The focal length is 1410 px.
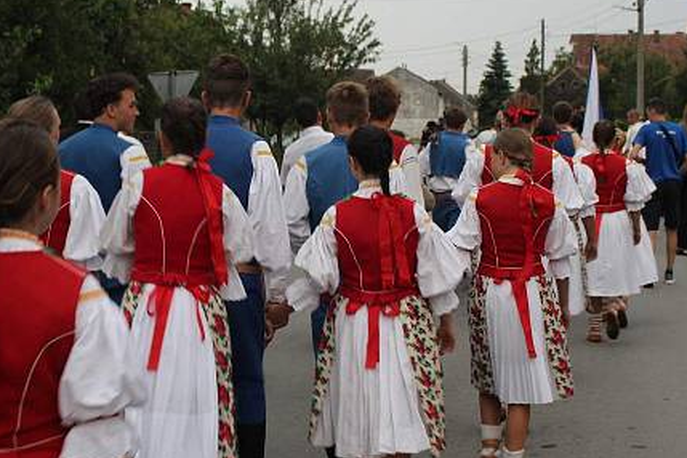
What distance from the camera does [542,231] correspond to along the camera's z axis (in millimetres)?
7639

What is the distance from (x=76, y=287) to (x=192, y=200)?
2.81 metres

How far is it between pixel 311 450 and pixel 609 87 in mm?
69516

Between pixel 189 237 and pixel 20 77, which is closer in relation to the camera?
pixel 189 237

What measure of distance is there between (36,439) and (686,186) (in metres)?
16.7

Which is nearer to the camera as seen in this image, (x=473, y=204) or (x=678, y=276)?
(x=473, y=204)

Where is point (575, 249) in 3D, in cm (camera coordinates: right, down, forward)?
(128, 11, 778)

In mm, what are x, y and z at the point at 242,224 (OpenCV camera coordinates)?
(-437, -17, 6103)

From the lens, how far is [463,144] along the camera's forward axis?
13906 millimetres

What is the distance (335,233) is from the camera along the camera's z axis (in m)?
6.37

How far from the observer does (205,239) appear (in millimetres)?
5998

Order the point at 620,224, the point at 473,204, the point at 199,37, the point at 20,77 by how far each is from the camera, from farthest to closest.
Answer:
the point at 199,37, the point at 20,77, the point at 620,224, the point at 473,204

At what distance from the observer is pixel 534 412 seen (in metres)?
9.58

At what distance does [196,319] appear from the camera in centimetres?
592

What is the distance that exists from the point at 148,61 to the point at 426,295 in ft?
113

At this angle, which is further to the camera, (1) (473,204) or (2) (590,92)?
(2) (590,92)

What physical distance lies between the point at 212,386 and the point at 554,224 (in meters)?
2.59

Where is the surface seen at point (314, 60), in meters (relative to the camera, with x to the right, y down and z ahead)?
(-1.05, -6.12, 51.21)

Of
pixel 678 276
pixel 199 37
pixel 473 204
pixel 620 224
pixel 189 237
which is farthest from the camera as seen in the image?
pixel 199 37

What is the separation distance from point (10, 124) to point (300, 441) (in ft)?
18.2

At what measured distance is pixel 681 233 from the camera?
64.9ft

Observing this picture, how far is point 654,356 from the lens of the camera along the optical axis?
11637 millimetres

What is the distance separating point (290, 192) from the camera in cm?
773
